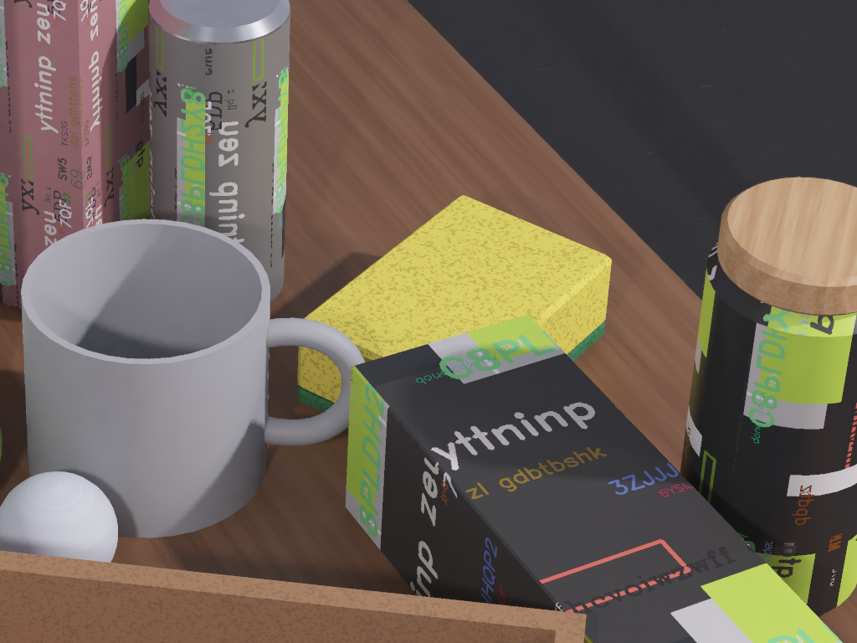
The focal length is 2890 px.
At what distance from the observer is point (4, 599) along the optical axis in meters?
0.915

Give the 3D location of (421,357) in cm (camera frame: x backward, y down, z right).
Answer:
(-102.3, 1.3, -0.3)

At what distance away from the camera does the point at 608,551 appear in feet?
3.094

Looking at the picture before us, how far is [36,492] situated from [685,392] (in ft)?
0.888

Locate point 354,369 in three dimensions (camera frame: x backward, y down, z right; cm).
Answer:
(-101.6, 1.7, -2.6)

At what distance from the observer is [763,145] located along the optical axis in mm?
3024

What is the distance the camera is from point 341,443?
3.565 feet

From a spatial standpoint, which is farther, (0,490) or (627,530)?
(0,490)

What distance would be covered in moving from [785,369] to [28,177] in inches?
12.62

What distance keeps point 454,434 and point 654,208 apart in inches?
76.73

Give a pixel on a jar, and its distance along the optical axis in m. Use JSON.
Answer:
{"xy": [782, 383], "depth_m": 0.948}

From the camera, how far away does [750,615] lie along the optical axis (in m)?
0.921

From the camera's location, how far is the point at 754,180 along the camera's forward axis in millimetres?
2969

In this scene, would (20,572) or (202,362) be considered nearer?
(20,572)

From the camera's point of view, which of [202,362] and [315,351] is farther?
[315,351]

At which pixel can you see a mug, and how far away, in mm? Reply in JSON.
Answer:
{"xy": [165, 411], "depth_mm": 1005}

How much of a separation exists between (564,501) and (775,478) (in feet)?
0.237

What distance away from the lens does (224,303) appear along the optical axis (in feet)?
3.507

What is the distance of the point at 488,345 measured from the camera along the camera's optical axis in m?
1.030
